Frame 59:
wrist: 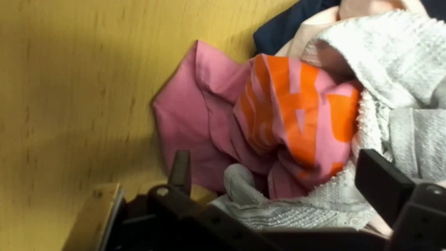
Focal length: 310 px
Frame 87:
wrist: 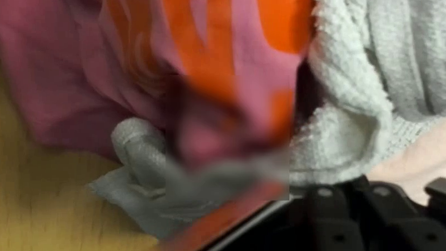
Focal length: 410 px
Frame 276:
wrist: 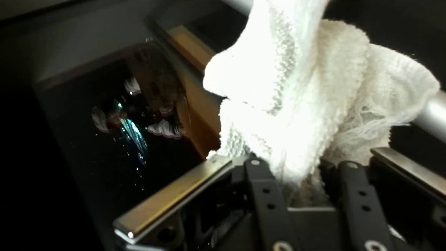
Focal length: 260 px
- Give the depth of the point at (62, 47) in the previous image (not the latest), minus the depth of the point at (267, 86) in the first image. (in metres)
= 0.036
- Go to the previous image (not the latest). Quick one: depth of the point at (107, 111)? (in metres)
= 0.275
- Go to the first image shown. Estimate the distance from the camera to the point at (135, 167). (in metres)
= 0.349
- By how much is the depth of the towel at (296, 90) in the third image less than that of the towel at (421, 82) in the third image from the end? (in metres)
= 0.073
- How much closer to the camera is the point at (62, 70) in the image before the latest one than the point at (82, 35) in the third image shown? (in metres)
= 0.354
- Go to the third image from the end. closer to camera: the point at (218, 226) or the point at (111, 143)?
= point at (218, 226)
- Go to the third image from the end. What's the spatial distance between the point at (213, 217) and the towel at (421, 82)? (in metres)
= 0.174
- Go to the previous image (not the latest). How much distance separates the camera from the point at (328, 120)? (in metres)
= 0.129
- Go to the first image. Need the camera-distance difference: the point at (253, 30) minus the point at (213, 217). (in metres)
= 0.215
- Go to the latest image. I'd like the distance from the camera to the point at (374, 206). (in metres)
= 0.086
